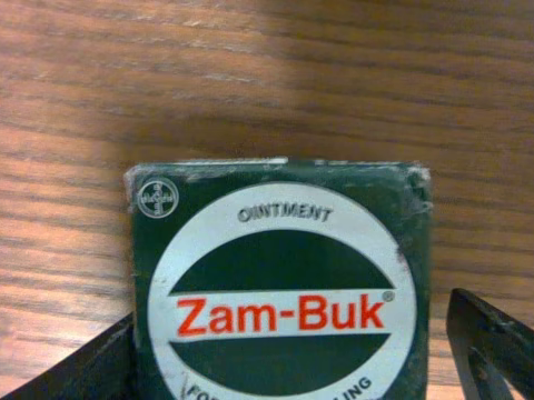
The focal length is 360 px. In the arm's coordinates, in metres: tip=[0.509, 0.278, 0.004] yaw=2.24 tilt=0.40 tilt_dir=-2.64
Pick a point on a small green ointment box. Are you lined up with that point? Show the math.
Small green ointment box: pixel (279, 222)
Where the gripper would land: (293, 330)
Gap right in the image: about -0.004 m
Gap up in the image: about 0.030 m
Image right, in the arm's axes = (cos(yaw), sin(yaw)) = (cos(2.24), sin(2.24)) = (-0.620, 0.784)
Image up, in the arm's axes = (-sin(yaw), cos(yaw)) = (-0.784, -0.620)
Move = gap right * image right + gap up * image up = -0.004 * (-0.620, 0.784) + 0.030 * (-0.784, -0.620) = (-0.021, -0.022) m
Goal = tip + move = (0.509, 0.278) + (-0.021, -0.022) = (0.488, 0.256) m
Distance to move = sqrt((-0.021)^2 + (-0.022)^2) = 0.030 m
Lined up (within 0.02 m)? 0.030 >= 0.02, so no
